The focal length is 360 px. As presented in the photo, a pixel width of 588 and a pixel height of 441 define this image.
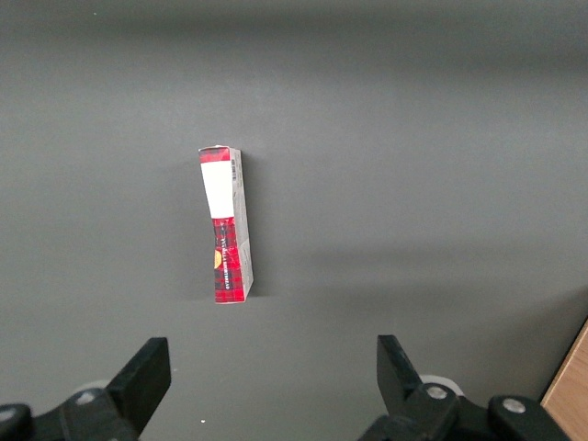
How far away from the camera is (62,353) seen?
581mm

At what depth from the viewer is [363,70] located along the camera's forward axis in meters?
0.496

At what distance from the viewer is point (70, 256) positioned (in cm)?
54.6

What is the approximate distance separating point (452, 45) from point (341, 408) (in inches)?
23.22

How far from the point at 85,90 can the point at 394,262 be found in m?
0.516

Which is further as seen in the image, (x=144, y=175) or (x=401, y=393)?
(x=144, y=175)

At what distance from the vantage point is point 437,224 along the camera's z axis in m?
0.539

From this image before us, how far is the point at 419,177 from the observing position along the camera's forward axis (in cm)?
52.5

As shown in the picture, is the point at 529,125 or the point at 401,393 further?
the point at 529,125

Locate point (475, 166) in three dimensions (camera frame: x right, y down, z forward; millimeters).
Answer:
(263, -86, 522)

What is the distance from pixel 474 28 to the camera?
0.485 metres

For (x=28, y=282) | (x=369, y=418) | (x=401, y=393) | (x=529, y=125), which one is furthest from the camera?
(x=369, y=418)

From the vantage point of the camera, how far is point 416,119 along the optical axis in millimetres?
509

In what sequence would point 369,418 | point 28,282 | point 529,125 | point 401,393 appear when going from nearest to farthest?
point 401,393
point 529,125
point 28,282
point 369,418

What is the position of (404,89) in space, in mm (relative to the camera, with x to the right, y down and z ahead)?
(153, -192, 501)

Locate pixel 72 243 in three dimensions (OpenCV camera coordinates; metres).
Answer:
(-0.343, 0.027, 0.542)

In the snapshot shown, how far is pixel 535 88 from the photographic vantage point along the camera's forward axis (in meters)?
0.502

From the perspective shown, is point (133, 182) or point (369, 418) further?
point (369, 418)

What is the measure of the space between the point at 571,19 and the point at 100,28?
0.641 meters

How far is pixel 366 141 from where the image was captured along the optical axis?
516 mm

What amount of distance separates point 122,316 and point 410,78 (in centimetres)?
56.6

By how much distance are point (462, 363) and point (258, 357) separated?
0.339 m

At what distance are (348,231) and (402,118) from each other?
0.181 m
